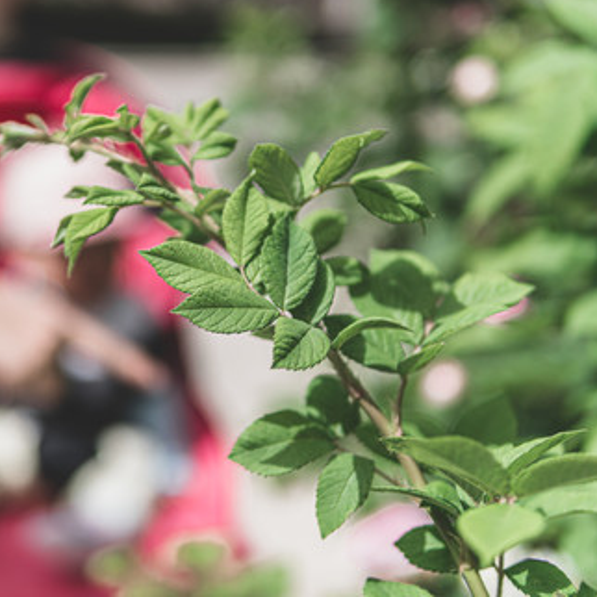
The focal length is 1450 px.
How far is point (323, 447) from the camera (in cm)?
64.3
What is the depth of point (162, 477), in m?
1.527
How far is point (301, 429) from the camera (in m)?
0.642
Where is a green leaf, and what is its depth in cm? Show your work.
Location: (457, 460)
Opposite edges: (386, 440), (510, 482)
Span in pixels = sqrt((510 - 386)^2 + (482 - 440)^2) = 131 px
Physical span: about 5.3 cm
Distance from the camera = focal length * physical span / span in pixels = 1450 * 5.3 / 131 = 58.7 cm
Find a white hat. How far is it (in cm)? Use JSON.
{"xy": [47, 193], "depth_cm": 157.2}
